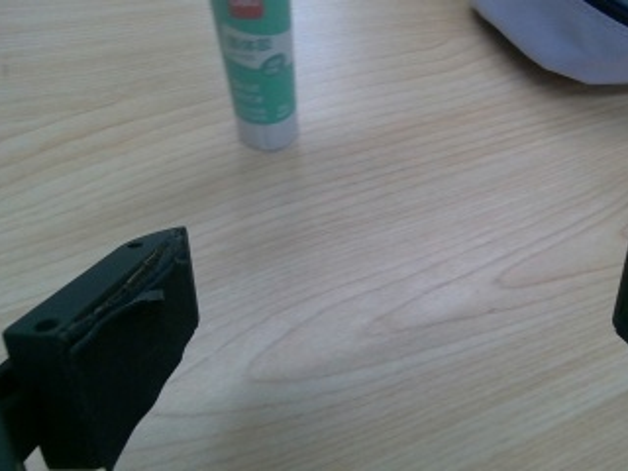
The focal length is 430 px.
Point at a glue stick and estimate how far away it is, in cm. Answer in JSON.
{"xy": [252, 22], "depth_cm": 12.9}
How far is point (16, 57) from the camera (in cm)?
19.3
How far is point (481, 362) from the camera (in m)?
0.14
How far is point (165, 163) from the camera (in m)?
0.17
